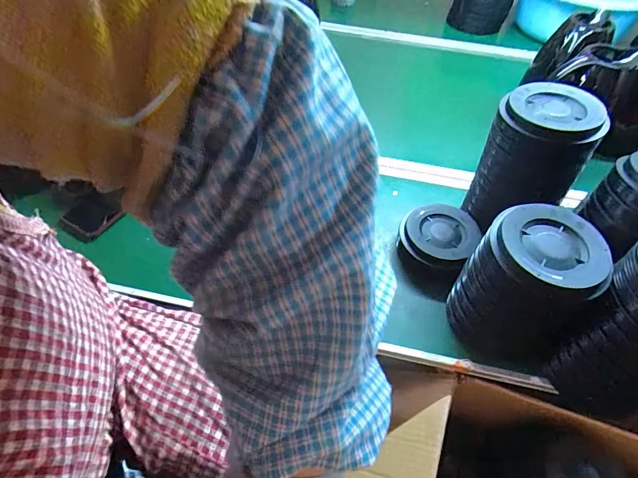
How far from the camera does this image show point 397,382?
0.53m

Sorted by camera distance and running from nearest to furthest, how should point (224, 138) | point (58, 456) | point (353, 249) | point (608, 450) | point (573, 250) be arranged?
point (224, 138) → point (353, 249) → point (58, 456) → point (573, 250) → point (608, 450)

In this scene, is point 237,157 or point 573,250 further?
point 573,250

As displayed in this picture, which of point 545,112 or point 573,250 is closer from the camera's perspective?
point 573,250

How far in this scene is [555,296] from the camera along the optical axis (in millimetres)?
429

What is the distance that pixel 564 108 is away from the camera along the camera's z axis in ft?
1.51

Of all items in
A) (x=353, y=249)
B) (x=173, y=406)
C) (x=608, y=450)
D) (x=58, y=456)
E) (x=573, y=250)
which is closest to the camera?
(x=353, y=249)

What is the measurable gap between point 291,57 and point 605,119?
0.47 meters

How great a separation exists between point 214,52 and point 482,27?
52.99 inches

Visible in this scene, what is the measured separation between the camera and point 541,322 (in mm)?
447

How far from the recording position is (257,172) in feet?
0.43

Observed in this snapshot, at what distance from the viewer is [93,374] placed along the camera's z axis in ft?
0.87

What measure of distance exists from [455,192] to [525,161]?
159 millimetres

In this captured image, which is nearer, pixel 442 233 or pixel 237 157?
pixel 237 157

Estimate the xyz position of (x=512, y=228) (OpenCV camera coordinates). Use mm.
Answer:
(214, -12, 406)

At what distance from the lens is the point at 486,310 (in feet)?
1.55

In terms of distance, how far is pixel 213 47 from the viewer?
0.396ft

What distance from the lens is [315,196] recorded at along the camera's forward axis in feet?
0.48

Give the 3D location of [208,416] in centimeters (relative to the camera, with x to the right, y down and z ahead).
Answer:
(-9.9, 16.0, 33.2)

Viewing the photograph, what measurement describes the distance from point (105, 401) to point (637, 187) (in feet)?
1.92

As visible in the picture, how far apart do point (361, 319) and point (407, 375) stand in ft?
1.36

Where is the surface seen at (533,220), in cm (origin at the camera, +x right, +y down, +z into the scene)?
(24.1, -2.1, 41.5)

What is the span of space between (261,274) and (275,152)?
0.05 m
